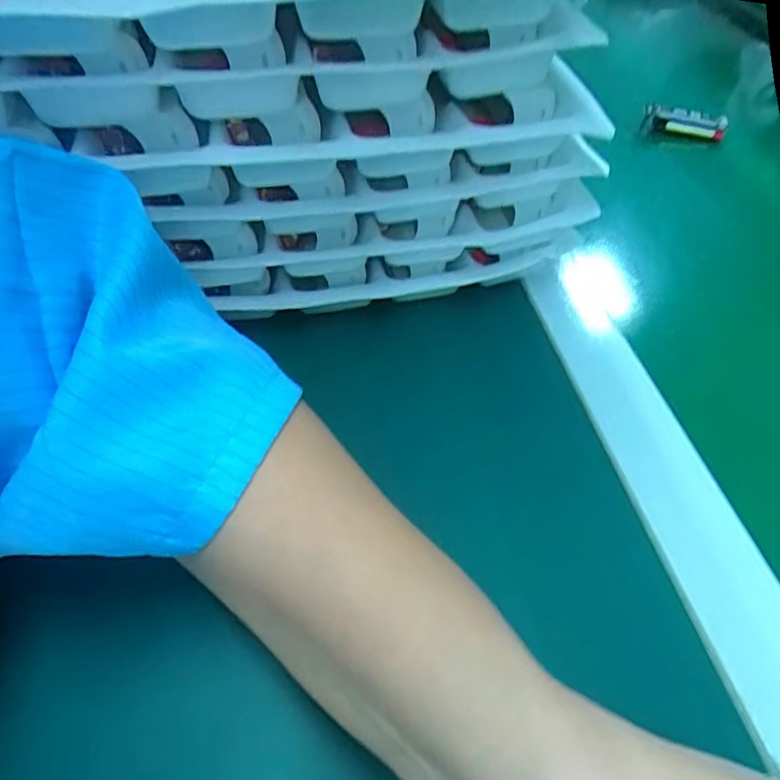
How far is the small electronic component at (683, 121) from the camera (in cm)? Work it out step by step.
Opposite edges: (642, 118), (726, 130)
Real span: about 6.8 cm
Span in pixels = sqrt((726 - 642)^2 + (130 - 118)^2) = 85 px
Focal length: about 580 px
Distance = focal length * real span / span in pixels = 580 * 6.8 / 85 = 46.4 cm
